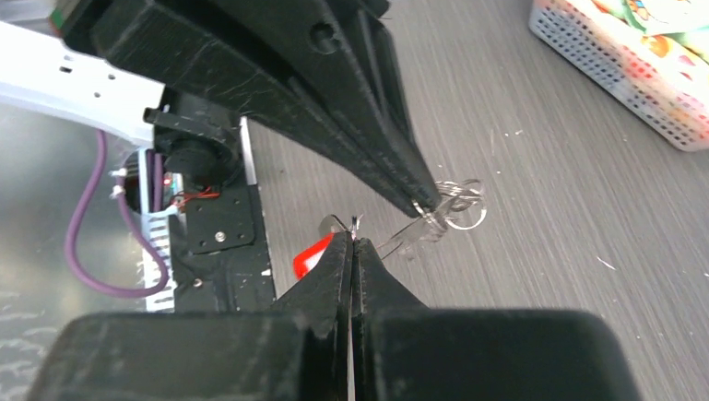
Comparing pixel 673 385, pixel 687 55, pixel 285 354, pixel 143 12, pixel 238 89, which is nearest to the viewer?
pixel 285 354

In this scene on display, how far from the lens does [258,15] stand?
10.2 cm

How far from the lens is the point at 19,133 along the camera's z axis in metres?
0.460

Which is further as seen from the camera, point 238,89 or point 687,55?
point 687,55

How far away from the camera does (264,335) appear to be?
3.4 centimetres

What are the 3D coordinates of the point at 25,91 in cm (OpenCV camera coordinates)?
(-24.0, -7.9, 29.1)

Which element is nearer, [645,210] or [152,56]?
[152,56]

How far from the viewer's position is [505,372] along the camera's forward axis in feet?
0.104

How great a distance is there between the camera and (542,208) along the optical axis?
474mm

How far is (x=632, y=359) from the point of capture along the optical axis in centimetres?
42.1

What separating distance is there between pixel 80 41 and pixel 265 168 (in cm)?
36.9

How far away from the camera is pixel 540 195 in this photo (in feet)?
1.574

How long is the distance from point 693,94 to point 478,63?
0.806 feet

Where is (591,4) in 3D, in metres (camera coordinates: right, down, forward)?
(0.283, -0.234, 0.465)

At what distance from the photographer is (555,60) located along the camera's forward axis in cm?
55.3

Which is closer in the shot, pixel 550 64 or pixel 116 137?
pixel 116 137

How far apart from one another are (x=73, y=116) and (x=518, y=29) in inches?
21.85

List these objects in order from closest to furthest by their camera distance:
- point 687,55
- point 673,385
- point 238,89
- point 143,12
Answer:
point 143,12
point 238,89
point 673,385
point 687,55

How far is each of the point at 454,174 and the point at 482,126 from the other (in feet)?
0.264

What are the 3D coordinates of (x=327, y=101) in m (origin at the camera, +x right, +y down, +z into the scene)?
(-0.008, -0.031, 0.126)

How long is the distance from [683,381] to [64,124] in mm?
749

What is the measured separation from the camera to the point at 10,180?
1.445 feet

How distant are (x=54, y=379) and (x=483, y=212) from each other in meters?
0.470
